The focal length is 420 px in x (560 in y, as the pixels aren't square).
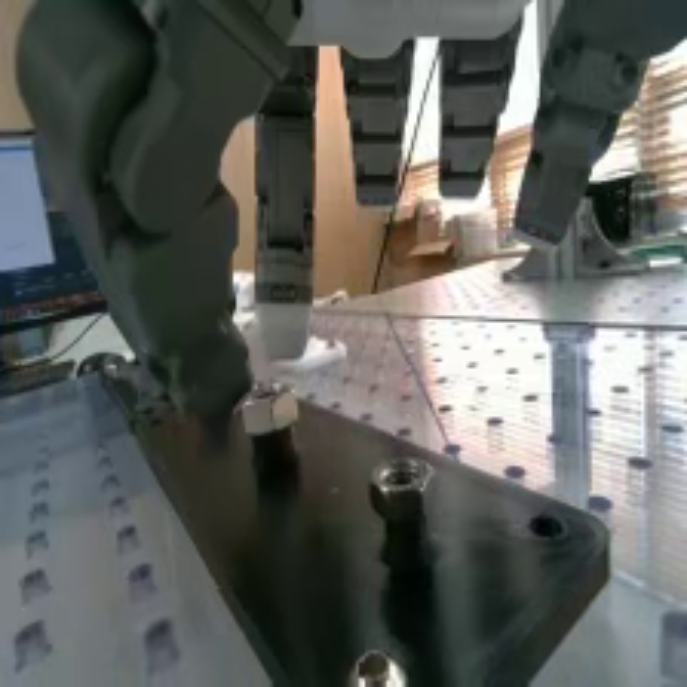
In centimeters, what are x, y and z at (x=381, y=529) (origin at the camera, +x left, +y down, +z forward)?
(-0.8, 3.4, 10.2)

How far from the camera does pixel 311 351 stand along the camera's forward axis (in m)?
0.285

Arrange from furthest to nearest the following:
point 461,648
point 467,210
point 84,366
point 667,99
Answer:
1. point 467,210
2. point 667,99
3. point 84,366
4. point 461,648

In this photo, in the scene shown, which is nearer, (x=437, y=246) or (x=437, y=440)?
(x=437, y=440)

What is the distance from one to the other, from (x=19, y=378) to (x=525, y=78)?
2.813m

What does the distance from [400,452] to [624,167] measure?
2627 millimetres

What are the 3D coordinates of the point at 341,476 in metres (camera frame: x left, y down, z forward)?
(0.002, 0.031, 0.128)

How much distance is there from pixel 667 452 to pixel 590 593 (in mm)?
63

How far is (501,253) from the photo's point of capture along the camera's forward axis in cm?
281.2

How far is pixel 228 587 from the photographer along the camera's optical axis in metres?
0.095

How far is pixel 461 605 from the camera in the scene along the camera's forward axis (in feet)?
0.254

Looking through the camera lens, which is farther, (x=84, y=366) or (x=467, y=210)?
(x=467, y=210)

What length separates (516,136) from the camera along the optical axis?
265.4 cm

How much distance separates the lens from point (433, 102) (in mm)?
3373

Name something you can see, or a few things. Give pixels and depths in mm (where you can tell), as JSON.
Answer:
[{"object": "smaller nut", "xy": [403, 479], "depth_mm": 90}, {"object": "larger nut", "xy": [271, 409], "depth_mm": 137}, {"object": "bearing", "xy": [105, 366]}]

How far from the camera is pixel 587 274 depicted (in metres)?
0.426

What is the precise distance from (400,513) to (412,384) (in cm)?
13.3

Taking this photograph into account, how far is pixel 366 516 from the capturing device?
0.108 meters
